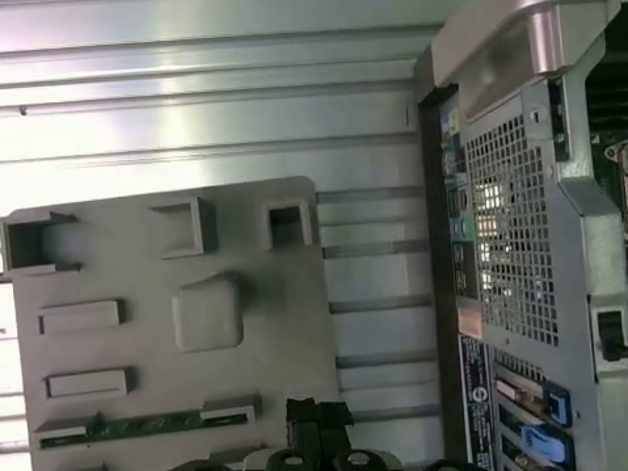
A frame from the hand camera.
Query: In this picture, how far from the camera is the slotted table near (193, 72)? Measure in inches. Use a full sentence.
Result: The camera sees the slotted table near (193, 72) at a depth of 15 in.
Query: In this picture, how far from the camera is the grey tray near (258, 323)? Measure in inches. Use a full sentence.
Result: From where the picture was taken, the grey tray near (258, 323) is about 14 in away.
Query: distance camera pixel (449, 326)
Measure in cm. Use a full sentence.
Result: The range from the camera to pixel (449, 326) is 36 cm.
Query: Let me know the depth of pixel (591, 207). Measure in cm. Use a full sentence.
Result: The distance from the camera to pixel (591, 207) is 22 cm.
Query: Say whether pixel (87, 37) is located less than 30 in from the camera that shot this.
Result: yes
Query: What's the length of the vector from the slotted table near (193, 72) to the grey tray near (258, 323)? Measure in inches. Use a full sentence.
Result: A straight line from the slotted table near (193, 72) to the grey tray near (258, 323) would be 7 in long.
